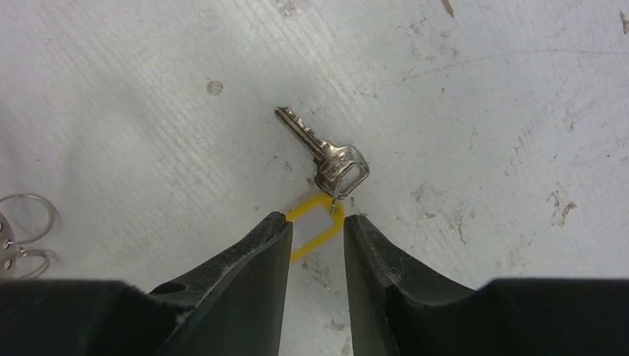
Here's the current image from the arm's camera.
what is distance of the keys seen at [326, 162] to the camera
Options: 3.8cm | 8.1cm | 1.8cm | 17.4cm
17.4cm
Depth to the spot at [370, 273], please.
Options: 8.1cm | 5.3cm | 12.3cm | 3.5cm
8.1cm
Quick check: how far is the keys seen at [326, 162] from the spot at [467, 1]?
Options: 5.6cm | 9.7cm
9.7cm
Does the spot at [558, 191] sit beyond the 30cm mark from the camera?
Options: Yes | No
No
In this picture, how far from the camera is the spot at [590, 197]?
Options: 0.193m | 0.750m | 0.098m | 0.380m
0.193m
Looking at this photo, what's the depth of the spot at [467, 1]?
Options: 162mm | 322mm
162mm
